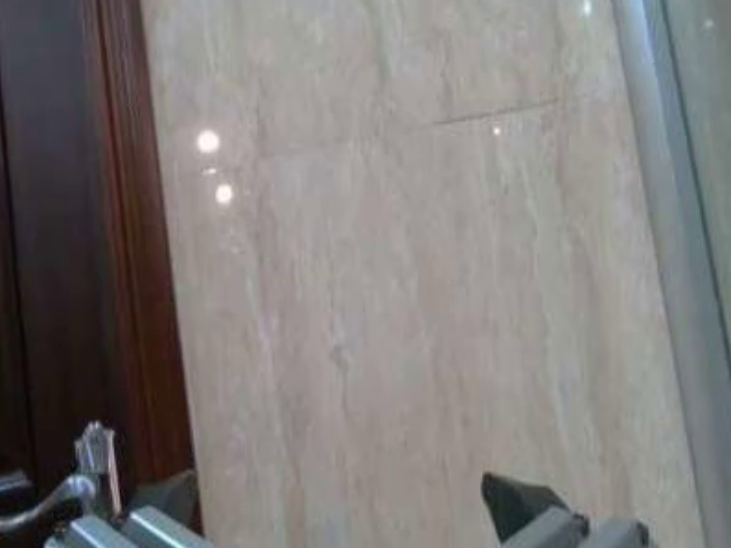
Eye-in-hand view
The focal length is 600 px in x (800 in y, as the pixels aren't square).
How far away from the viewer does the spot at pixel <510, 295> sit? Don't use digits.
sixty-two centimetres

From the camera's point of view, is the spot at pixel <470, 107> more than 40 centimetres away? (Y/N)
Y

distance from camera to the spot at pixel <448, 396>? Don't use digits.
sixty centimetres

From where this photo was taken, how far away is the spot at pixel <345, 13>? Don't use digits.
sixty-three centimetres

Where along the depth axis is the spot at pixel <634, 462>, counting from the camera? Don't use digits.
sixty-two centimetres

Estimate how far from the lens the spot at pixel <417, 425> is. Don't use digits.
fifty-nine centimetres

